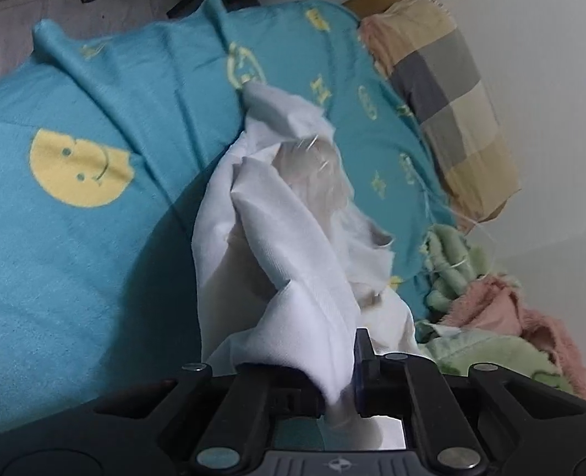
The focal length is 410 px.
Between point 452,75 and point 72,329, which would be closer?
point 72,329

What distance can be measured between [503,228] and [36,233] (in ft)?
4.974

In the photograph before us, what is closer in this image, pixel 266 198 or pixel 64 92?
pixel 266 198

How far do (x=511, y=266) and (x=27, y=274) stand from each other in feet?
5.178

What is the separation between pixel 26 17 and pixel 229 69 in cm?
56.2

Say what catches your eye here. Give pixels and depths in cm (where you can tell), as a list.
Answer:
- white garment (281, 253)
- teal bedsheet (34, 264): 19.7 cm
- checked blanket (452, 88): 99.0 cm

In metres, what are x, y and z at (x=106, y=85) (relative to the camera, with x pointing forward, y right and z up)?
(0.270, -0.142, 0.112)

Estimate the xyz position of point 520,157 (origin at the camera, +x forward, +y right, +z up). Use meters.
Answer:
(1.234, 0.769, 0.280)

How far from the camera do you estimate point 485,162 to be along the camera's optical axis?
108.9 cm

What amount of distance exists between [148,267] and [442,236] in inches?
31.04

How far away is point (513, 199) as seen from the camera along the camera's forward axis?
1329 mm

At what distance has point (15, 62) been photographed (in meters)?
0.573

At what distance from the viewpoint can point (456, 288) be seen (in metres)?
0.770

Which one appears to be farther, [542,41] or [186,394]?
[542,41]

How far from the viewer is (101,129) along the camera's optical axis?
26.6 cm

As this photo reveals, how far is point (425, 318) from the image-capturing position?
2.452ft

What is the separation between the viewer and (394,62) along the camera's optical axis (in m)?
0.918

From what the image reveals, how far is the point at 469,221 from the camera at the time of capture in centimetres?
114.2
